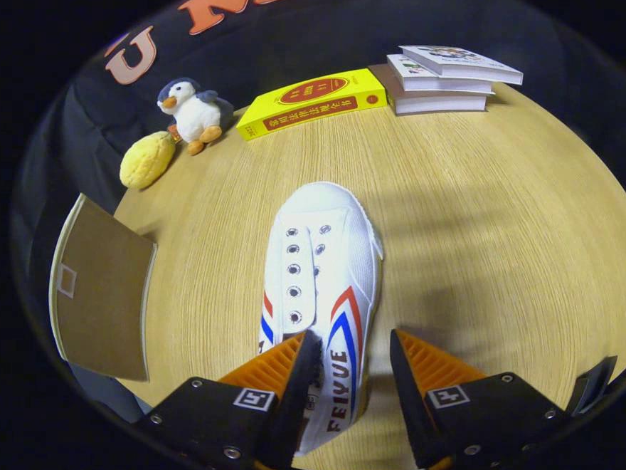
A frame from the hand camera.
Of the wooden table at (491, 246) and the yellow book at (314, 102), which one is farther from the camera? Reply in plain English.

Looking at the yellow book at (314, 102) and the wooden table at (491, 246), the one further back is the yellow book.

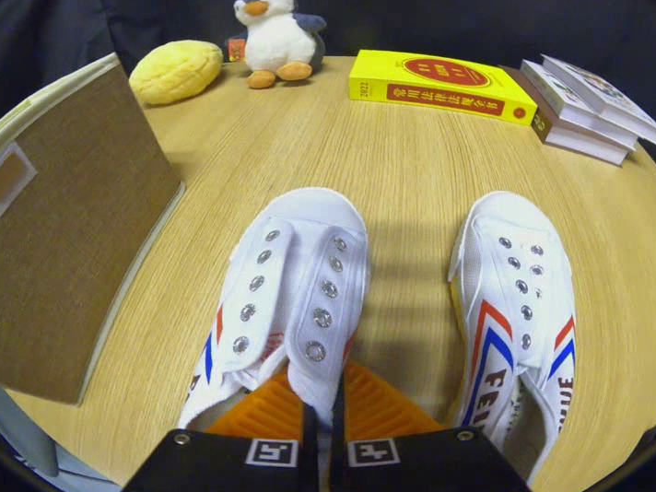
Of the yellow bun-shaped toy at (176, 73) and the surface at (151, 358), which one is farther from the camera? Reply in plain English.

Looking at the surface at (151, 358) and the yellow bun-shaped toy at (176, 73), the one further back is the yellow bun-shaped toy at (176, 73).

